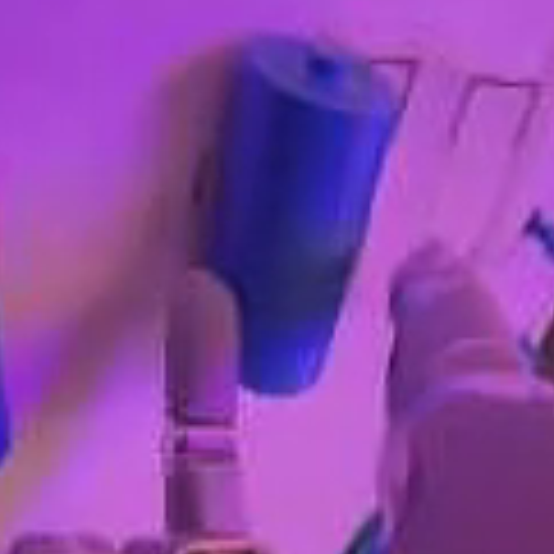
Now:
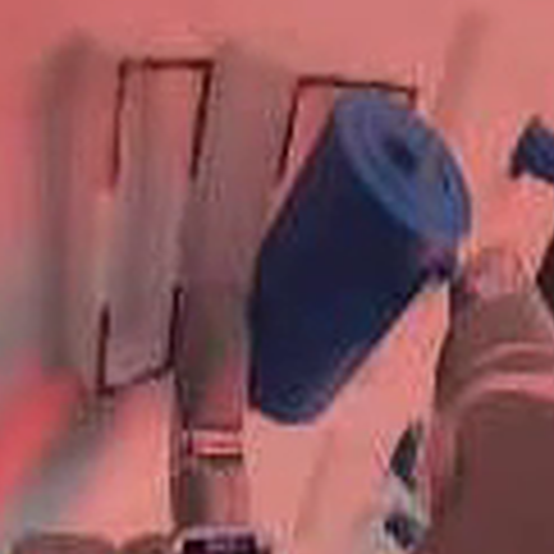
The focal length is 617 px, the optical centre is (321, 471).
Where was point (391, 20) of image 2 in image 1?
[514, 23]
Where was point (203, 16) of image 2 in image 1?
[398, 18]
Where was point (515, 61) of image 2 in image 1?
out of view
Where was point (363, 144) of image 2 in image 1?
moved
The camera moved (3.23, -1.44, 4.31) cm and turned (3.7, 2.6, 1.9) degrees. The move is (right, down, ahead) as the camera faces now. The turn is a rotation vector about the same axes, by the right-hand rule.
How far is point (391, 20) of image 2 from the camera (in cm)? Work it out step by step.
Match in image 1: (514, 23)
Lens distortion: too large to triangulate
Depth ≈ 13.8 cm
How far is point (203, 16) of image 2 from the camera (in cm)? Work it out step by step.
Match in image 1: (398, 18)
Lens distortion: too large to triangulate
Depth ≈ 10.3 cm
